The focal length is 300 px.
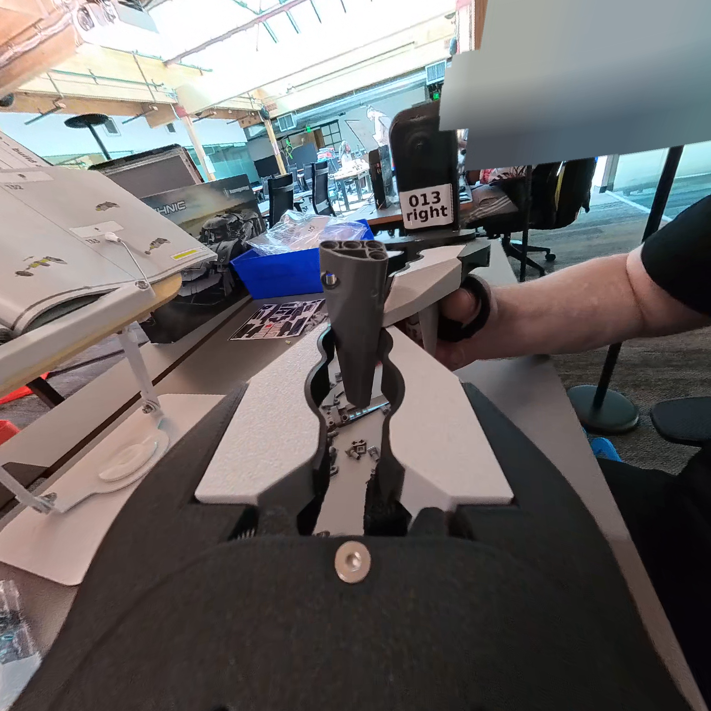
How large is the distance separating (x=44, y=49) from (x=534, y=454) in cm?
684.8

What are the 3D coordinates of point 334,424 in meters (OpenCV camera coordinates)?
(-0.023, 0.075, 0.323)

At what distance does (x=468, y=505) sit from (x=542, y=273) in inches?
94.83

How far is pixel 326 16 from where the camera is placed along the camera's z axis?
4498 mm

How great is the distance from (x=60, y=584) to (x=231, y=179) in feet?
2.52

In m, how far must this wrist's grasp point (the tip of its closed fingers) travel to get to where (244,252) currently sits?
0.72

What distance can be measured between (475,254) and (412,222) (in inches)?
3.86

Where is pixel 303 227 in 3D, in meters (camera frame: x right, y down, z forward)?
(-0.129, -0.314, 0.735)

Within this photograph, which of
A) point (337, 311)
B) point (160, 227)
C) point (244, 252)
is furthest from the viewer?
point (244, 252)

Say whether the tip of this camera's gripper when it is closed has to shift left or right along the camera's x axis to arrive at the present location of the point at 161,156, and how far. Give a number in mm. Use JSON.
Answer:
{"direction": "left", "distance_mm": 538}

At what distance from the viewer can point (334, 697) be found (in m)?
0.04

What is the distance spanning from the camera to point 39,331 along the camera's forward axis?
235 mm

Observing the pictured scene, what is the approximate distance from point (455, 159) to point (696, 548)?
1.217 ft

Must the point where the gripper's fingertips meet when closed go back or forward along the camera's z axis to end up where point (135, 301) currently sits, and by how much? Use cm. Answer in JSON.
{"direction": "forward", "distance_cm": 15.3}

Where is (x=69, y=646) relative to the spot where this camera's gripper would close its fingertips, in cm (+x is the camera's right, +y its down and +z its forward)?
(-4.2, 5.8, -10.8)

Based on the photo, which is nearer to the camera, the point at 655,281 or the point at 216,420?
the point at 216,420

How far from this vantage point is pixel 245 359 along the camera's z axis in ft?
1.65

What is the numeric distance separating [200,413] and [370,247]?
1.238 feet

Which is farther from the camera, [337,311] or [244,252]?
[244,252]

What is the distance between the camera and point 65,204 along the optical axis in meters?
0.34

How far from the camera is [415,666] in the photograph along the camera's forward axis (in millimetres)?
39

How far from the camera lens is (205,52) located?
4657 millimetres

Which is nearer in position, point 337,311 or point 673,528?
point 337,311

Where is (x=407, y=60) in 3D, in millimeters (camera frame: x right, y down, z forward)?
(857, -4886, 4947)

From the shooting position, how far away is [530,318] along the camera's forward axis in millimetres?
293

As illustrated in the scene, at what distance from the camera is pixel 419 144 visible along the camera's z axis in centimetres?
20.5

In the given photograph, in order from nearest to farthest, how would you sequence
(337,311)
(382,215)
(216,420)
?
(216,420), (337,311), (382,215)
